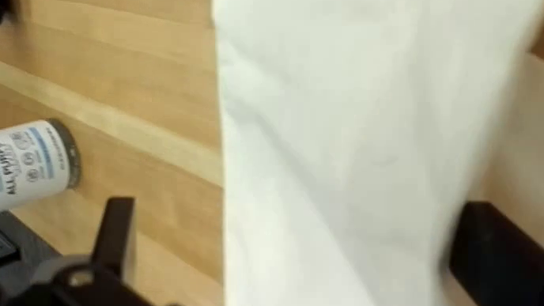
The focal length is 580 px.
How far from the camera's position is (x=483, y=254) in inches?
6.00

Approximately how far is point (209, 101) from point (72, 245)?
0.296m

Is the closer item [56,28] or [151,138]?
[151,138]

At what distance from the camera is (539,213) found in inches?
10.21

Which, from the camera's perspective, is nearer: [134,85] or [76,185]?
[134,85]

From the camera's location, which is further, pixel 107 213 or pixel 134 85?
pixel 134 85

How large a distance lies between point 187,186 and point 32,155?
158 millimetres

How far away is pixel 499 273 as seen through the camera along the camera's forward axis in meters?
0.146

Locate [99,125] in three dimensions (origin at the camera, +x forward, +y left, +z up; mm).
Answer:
(484, 148, 24)

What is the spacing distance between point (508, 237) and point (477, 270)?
0.016 meters

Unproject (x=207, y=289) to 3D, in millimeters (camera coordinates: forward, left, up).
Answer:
(444, 50, -105)

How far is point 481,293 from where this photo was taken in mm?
154

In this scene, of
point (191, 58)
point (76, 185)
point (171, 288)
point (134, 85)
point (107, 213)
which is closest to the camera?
point (107, 213)

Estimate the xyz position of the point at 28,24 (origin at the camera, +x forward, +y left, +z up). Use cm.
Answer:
(51.8, 22.8, 12.0)

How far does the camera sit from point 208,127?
39.0 centimetres

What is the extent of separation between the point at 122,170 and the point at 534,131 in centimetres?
32.5

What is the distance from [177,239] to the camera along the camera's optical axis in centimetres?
45.4

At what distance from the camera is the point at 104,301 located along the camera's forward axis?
0.102 m

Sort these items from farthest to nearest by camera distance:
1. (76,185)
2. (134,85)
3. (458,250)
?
1. (76,185)
2. (134,85)
3. (458,250)

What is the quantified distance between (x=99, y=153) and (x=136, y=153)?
5.7cm

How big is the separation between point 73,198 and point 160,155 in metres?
0.169

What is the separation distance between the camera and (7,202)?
1.556ft

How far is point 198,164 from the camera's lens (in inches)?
16.15
